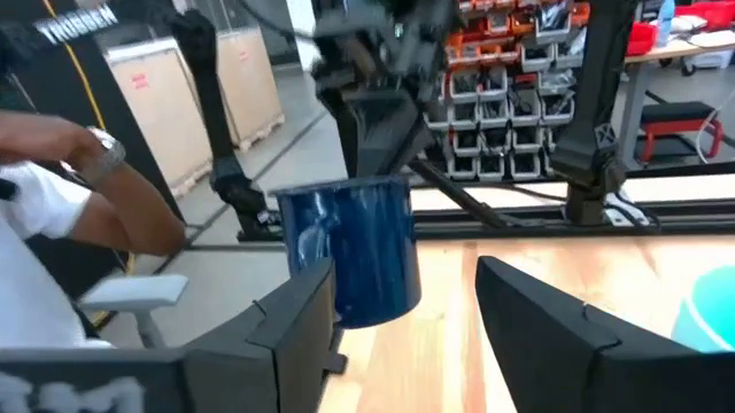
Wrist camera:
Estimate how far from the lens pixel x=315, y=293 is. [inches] Approx. 3.1 in.
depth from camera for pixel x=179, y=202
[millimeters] Approx. 3159 mm.
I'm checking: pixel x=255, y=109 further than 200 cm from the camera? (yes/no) Yes.
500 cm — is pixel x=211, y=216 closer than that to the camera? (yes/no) Yes.
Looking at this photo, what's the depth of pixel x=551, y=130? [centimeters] Approx. 206.1 cm.
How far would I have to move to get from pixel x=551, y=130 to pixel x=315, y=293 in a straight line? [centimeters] Approx. 228.0 cm.
